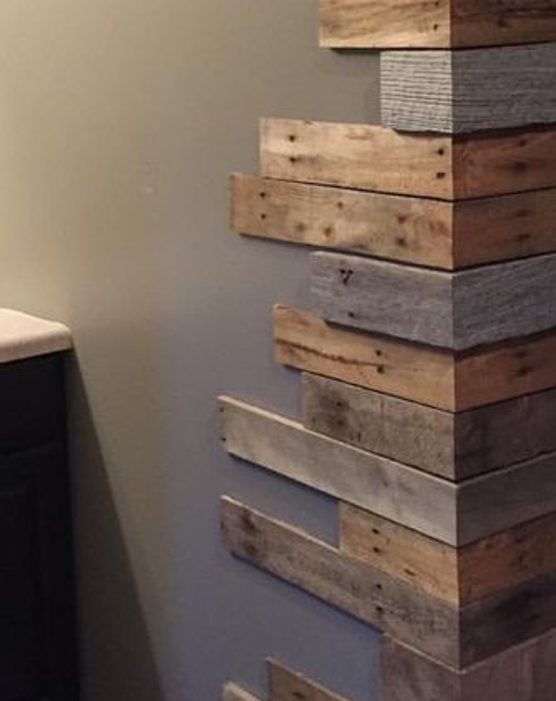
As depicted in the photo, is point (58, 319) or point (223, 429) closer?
point (223, 429)

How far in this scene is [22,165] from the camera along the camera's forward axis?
2.50 m

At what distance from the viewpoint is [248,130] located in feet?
6.40

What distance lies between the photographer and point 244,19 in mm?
1905

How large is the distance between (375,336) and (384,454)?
16 centimetres

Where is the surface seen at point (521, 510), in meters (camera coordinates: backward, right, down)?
(-1.79, 0.31, 0.20)

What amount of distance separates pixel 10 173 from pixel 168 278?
21.1 inches

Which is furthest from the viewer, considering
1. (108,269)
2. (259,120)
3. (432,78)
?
(108,269)

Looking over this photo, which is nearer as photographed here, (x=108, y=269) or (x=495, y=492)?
(x=495, y=492)

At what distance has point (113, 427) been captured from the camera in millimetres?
2411

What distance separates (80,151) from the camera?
233 centimetres

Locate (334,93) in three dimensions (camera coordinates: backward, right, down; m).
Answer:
(-1.78, 0.08, -0.34)

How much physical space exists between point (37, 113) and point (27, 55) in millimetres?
109

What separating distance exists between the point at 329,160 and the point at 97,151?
0.62 meters

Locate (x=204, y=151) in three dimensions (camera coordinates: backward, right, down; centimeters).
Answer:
(-204, -11, -30)

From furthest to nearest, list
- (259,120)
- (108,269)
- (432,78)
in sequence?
(108,269)
(259,120)
(432,78)

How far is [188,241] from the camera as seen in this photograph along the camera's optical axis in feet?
6.97

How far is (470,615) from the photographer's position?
1.75 meters

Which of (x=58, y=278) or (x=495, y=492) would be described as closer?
(x=495, y=492)

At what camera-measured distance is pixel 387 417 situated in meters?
1.78

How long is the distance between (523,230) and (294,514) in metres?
0.56

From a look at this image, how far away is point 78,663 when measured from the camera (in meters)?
2.66

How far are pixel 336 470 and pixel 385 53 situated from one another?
58cm
